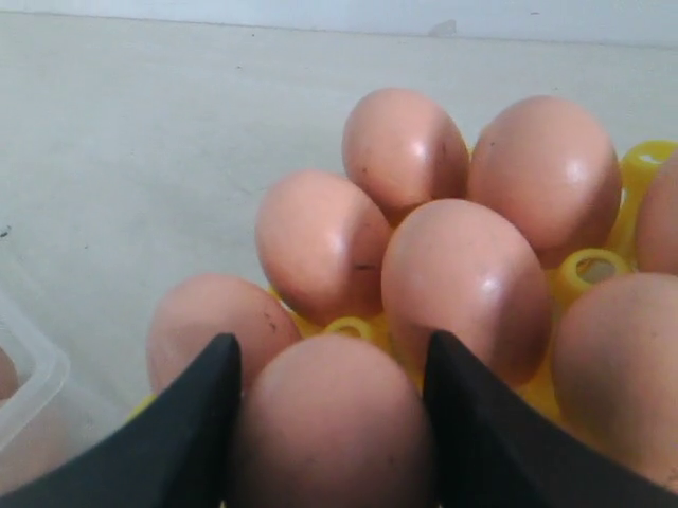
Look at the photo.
### How far apart are the jaw tips and the smooth orange-brown oval egg located at column 329, row 434?
A: 5.3 cm B: 3.3 cm C: 14.2 cm D: 8.7 cm
B

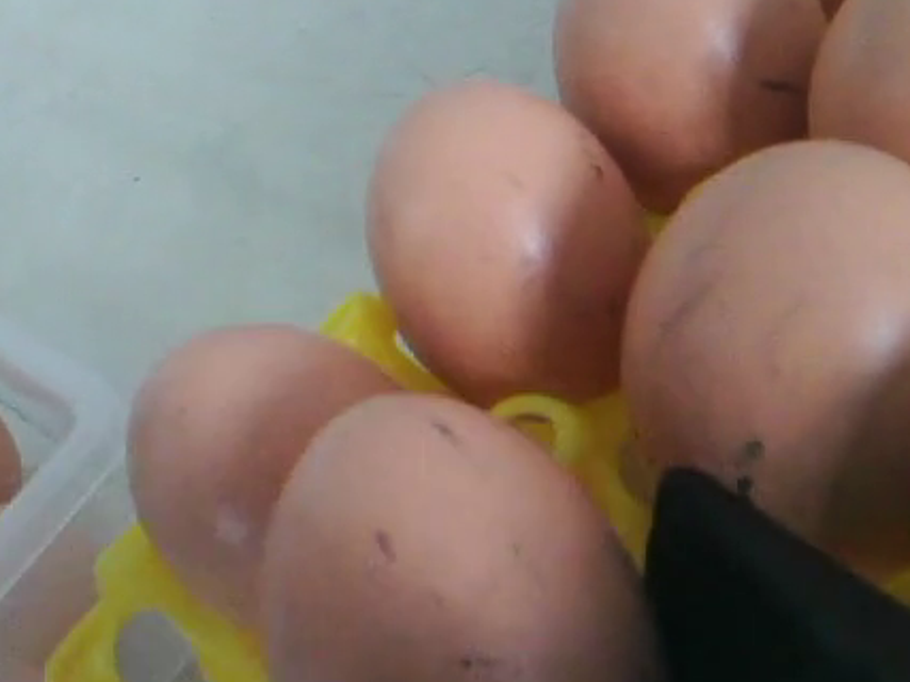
### How far apart are the jaw tips and the brown egg located at column 467, row 614?
A: 11.4 cm B: 6.0 cm C: 3.2 cm
C

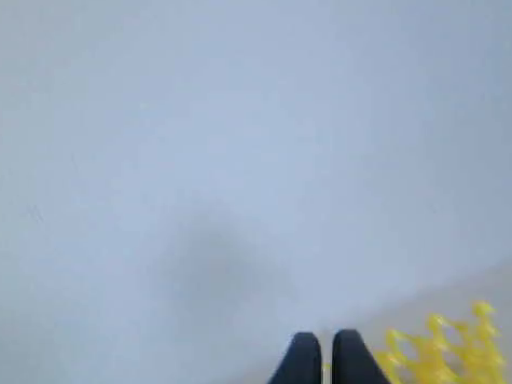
### How far apart are the jaw tips and the yellow tray located at column 466, row 379?
A: 88.9 cm B: 40.8 cm
B

